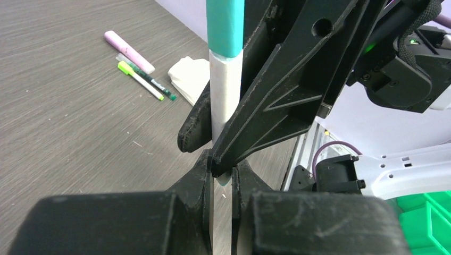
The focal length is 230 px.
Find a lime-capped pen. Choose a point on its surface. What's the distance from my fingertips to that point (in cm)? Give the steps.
Where the fingertips would meet: at (221, 156), depth ~ 14.9 cm
Lime-capped pen: at (126, 68), depth ~ 43.5 cm
Forward = object depth - fingertip depth = 43.5 - 14.9 = 28.6 cm
Right of the fingertips ~ -18.6 cm
Down from the fingertips ~ -13.3 cm
Distance = sqrt(forward**2 + right**2 + down**2) = sqrt(28.6**2 + (-18.6)**2 + (-13.3)**2) = 36.6 cm
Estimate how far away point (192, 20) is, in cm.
64.0
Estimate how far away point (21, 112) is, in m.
0.32
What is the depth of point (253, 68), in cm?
12.5
